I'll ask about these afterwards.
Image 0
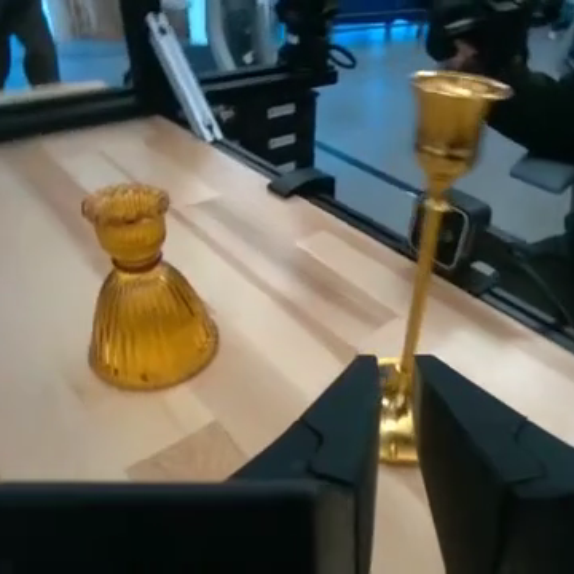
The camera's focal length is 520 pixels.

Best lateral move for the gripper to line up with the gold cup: left.
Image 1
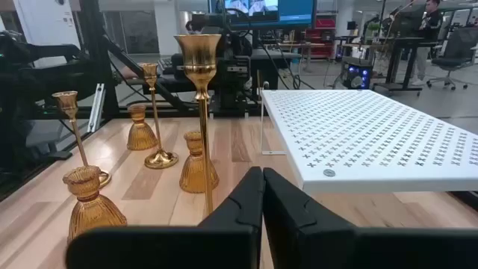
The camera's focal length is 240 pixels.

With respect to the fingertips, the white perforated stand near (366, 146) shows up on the right side of the frame.
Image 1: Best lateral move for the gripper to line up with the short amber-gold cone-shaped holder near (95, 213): left.
